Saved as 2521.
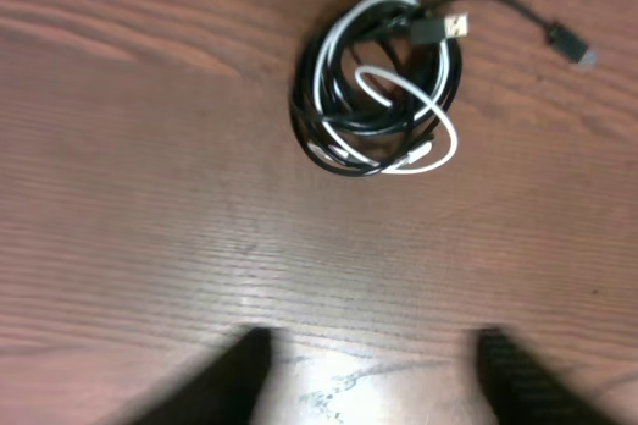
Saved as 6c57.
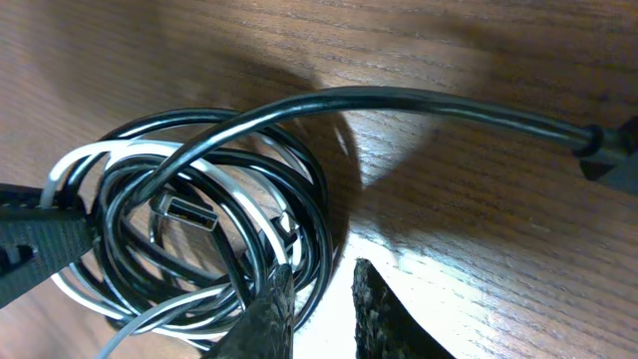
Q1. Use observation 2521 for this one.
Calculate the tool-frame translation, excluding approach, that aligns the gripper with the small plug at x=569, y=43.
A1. 13.4 centimeters right; 5.3 centimeters up

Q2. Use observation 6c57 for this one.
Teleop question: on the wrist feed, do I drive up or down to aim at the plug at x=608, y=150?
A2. Up

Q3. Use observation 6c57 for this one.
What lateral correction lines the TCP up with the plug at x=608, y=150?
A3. 5.8 centimeters right

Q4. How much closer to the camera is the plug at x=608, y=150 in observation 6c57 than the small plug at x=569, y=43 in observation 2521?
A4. 20.9 centimeters

